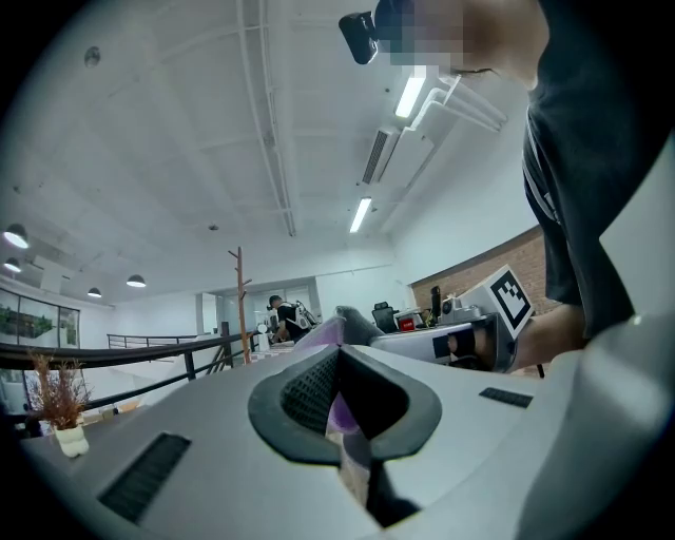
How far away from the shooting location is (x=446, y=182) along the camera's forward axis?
98.08 inches

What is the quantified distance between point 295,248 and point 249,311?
2563mm

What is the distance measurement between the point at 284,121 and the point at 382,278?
13.982 ft

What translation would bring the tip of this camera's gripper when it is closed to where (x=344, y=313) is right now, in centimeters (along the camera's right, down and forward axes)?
(-0.1, -0.4, 5.0)

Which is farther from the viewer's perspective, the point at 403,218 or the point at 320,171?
the point at 403,218

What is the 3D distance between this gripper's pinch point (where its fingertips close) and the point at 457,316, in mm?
163

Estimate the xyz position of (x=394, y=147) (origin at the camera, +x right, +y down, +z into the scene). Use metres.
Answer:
(0.729, -1.510, 1.682)

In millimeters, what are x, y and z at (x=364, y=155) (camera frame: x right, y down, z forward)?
(471, -1935, 2444)

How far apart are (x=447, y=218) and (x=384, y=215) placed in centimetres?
162.7

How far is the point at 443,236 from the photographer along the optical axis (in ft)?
9.53

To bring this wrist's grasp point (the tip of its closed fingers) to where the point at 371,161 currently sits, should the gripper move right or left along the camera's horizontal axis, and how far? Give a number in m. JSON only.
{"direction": "right", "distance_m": 0.462}

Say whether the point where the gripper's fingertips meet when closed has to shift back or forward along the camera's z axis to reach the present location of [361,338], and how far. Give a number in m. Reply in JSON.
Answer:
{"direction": "forward", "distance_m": 0.046}

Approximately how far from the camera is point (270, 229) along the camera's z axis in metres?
4.16

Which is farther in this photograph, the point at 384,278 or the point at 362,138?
the point at 384,278

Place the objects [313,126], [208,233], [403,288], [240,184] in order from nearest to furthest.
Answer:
[313,126], [240,184], [208,233], [403,288]

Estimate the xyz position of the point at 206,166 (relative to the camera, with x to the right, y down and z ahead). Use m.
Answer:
(-2.191, -1.676, 1.952)

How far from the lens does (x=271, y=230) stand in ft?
13.85

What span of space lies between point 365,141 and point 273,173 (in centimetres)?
162.0

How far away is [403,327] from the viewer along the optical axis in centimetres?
352.2

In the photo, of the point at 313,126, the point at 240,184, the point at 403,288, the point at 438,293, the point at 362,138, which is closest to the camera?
the point at 313,126

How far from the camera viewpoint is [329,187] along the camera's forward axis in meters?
3.10

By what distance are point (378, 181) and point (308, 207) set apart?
184.7 centimetres

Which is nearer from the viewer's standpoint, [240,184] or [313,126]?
[313,126]

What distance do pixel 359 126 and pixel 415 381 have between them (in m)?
2.84

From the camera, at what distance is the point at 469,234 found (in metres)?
2.31

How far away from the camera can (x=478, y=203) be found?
6.579 feet

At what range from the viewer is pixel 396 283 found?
464.5cm
